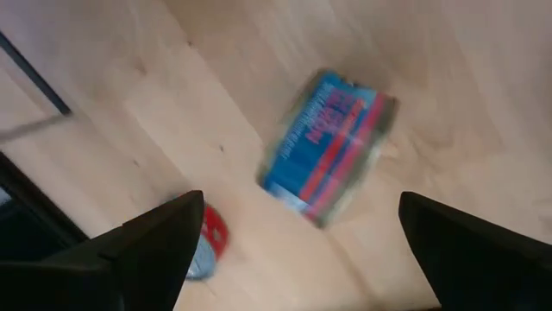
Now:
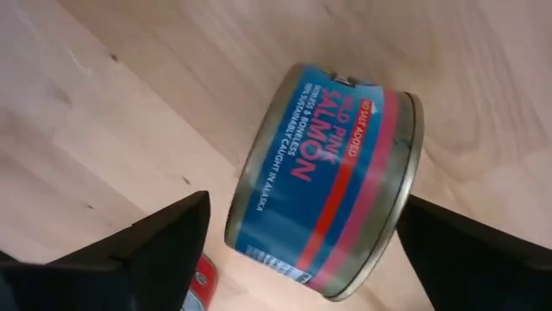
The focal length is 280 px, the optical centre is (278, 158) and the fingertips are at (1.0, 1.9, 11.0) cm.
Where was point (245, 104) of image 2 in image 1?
[281, 91]
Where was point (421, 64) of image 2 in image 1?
[412, 79]
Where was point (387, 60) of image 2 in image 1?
[390, 73]
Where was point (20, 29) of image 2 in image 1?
[125, 14]
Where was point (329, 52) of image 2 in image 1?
[349, 62]
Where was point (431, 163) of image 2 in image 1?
[416, 155]
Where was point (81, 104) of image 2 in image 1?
[154, 76]
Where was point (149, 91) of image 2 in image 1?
[210, 73]
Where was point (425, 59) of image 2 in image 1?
[415, 75]
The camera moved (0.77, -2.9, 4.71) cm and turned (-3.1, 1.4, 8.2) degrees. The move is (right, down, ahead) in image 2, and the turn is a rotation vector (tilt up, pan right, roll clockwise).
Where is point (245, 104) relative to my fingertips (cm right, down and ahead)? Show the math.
In image 1: (281, 91)
Lens distortion: small
Without the rotation = (281, 91) rotated by (3.1, -1.4, -8.2) degrees = (263, 76)
Parallax in y = 76 - 104 = -28 px
Pixels from centre = 76 - 158 = -82 px
Depth = (focal length · move down - pixels from centre · move ahead) / parallax = (280 · (-2.9) - (-82) · 4.71) / (-28) = (-812 - (-386.22)) / (-28) = -425.78 / (-28) = 15.2 cm
Right of the camera = (x - centre x) · depth / focal length = (245 - 278) · 15.2 / 280 = -1.8 cm
Down from the camera = (y - centre y) · depth / focal length = (104 - 158) · 15.2 / 280 = -2.9 cm
Offset = (right, down, depth) - fingertips = (-1.8, -2.9, 15.2) - (1.0, 1.9, 11.0) = (-2.8, -4.8, 4.2) cm
Between the fingers? no
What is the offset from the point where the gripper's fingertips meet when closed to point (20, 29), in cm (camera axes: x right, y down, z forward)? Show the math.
In image 1: (125, 14)
Lens distortion: small
Without the rotation = (125, 14) rotated by (3.1, -1.4, -8.2) degrees = (90, 17)
Parallax in x = 90 - 20 = 70 px
Pixels from centre = 90 - 278 = -188 px
Depth = (focal length · move right - pixels from centre · move ahead) / parallax = (280 · 0.77 - (-188) · 4.71) / 70 = (215.6 - (-885.48)) / 70 = 1101.08 / 70 = 15.7 cm
Right of the camera = (x - centre x) · depth / focal length = (20 - 278) · 15.7 / 280 = -14.5 cm
Down from the camera = (y - centre y) · depth / focal length = (29 - 158) · 15.7 / 280 = -7.2 cm
Offset = (right, down, depth) - fingertips = (-14.5, -7.2, 15.7) - (1.0, 1.9, 11.0) = (-15.5, -9.1, 4.7) cm
Between the fingers? no
